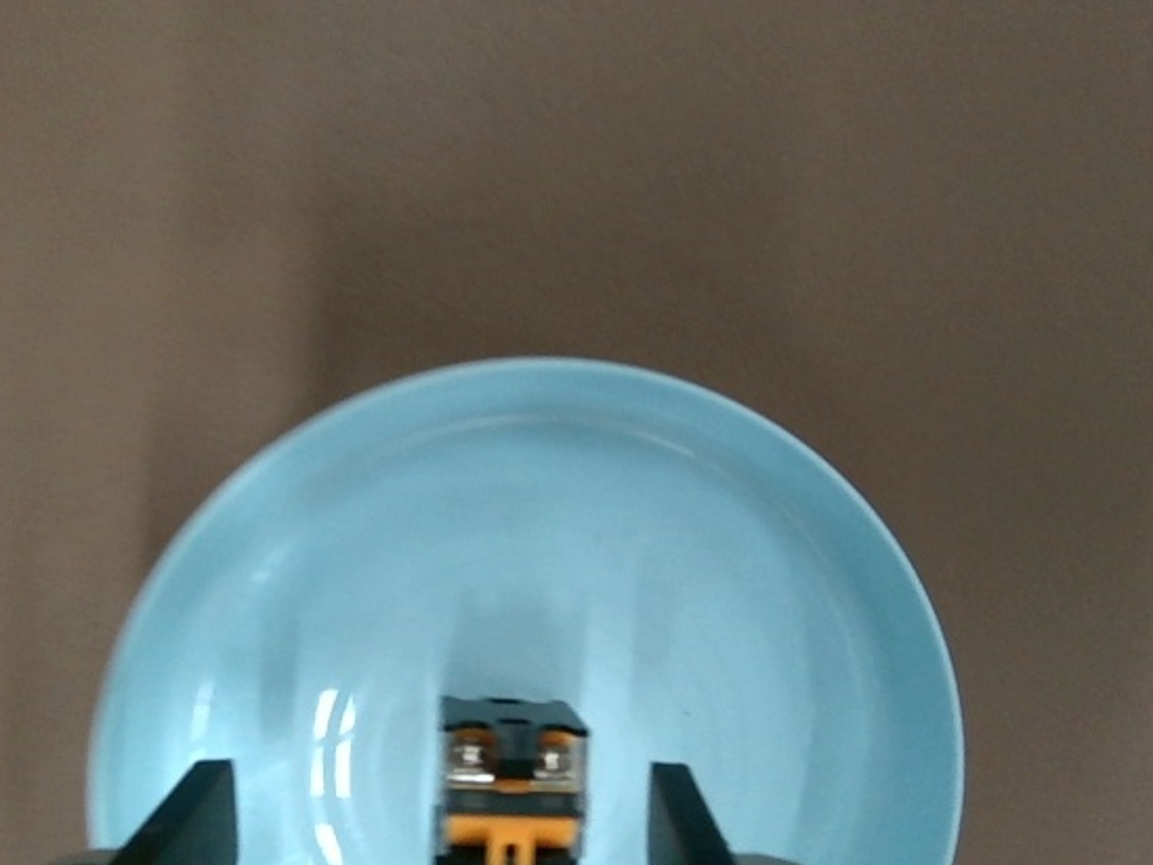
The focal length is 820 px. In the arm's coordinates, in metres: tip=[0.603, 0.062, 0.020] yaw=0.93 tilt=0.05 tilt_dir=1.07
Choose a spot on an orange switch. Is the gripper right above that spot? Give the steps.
Orange switch: pixel (509, 840)
Spot straight below the gripper: (442, 818)
Offset right in the image ~ 0.012 m
Offset up in the image ~ 0.002 m
Image right, in the arm's axes = (cos(yaw), sin(yaw)) = (cos(0.93), sin(0.93)) = (0.598, 0.802)
Image up, in the arm's axes = (-sin(yaw), cos(yaw)) = (-0.802, 0.598)
Move = offset right * image right + offset up * image up = 0.012 * (0.598, 0.802) + 0.002 * (-0.802, 0.598) = (0.006, 0.011) m
New position = tip + move = (0.603, 0.062) + (0.006, 0.011) = (0.609, 0.073) m
Distance to move = sqrt(0.006**2 + 0.011**2) = 0.013 m
Lined up (within 0.02 m)? 0.013 < 0.02, so yes
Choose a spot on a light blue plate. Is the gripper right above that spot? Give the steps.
Light blue plate: pixel (719, 588)
Spot straight below the gripper: (442, 818)
Offset right in the image ~ 0.063 m
Offset up in the image ~ 0.042 m
Image right, in the arm's axes = (cos(yaw), sin(yaw)) = (cos(0.93), sin(0.93)) = (0.598, 0.802)
Image up, in the arm's axes = (-sin(yaw), cos(yaw)) = (-0.802, 0.598)
Move = offset right * image right + offset up * image up = 0.063 * (0.598, 0.802) + 0.042 * (-0.802, 0.598) = (0.004, 0.076) m
New position = tip + move = (0.603, 0.062) + (0.004, 0.076) = (0.607, 0.138) m
Distance to move = sqrt(0.004**2 + 0.076**2) = 0.076 m
Lined up (within 0.02 m)? 0.076 >= 0.02, so no
